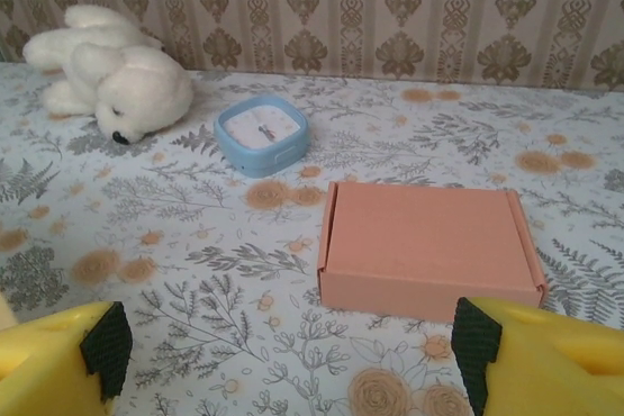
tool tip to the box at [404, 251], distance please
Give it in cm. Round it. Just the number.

25

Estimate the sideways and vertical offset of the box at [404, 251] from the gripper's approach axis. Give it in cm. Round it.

right 9; down 13

